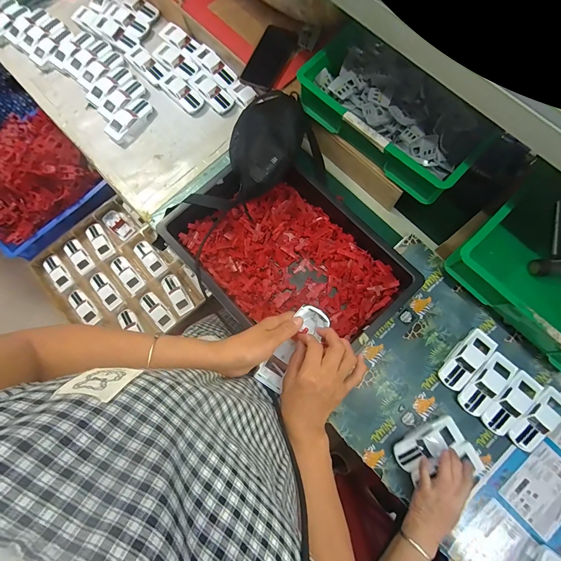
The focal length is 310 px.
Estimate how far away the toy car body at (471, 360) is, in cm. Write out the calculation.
Edges: (486, 334), (443, 384)
Physical span across the line of sight ≈ 13.2 cm
Span in pixels = √((486 − 443)² + (384 − 334)²) = 66 px
Distance = focal length × physical span ÷ span in pixels = 310 × 13.2 ÷ 66 = 62.0 cm
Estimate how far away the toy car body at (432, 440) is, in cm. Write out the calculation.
Edges: (395, 461), (456, 425)
Physical span across the line of sight ≈ 13.5 cm
Span in pixels = √((456 − 395)² + (461 − 425)²) = 71 px
Distance = focal length × physical span ÷ span in pixels = 310 × 13.5 ÷ 71 = 58.9 cm
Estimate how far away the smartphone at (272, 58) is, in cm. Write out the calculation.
Edges: (286, 29), (253, 87)
Physical span across the line of sight ≈ 15.1 cm
Span in pixels = √((286 − 253)² + (87 − 29)²) = 67 px
Distance = focal length × physical span ÷ span in pixels = 310 × 15.1 ÷ 67 = 69.9 cm
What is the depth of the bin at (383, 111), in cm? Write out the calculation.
Edges: (317, 54), (466, 171)
Physical span across the line of sight ≈ 36.7 cm
Span in pixels = √((466 − 317)² + (171 − 54)²) = 189 px
Distance = focal length × physical span ÷ span in pixels = 310 × 36.7 ÷ 189 = 60.2 cm
